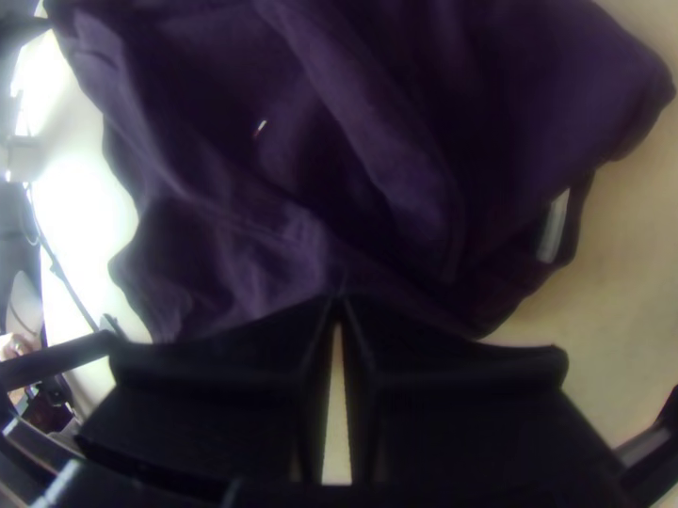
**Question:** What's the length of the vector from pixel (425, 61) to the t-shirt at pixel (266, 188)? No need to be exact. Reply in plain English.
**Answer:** As the crow flies, pixel (425, 61) to the t-shirt at pixel (266, 188) is 9 centimetres.

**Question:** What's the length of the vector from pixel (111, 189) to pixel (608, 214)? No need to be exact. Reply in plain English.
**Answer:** As the crow flies, pixel (111, 189) to pixel (608, 214) is 37 centimetres.

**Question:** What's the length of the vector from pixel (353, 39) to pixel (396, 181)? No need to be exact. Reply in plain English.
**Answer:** As the crow flies, pixel (353, 39) to pixel (396, 181) is 6 centimetres.

